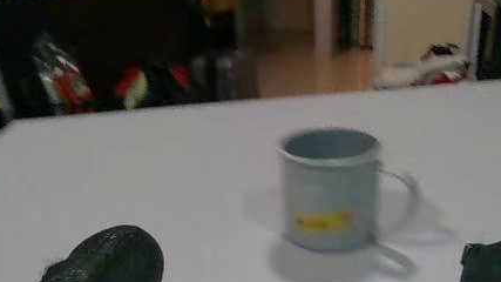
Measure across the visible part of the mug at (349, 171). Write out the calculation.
Real size ≈ 9.6 cm
Edges: (348, 129), (353, 248)
Size in the image = √((353 − 348)² + (248 − 129)²) = 119 px
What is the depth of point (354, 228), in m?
0.350
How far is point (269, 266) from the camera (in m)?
0.362
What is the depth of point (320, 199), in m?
0.335
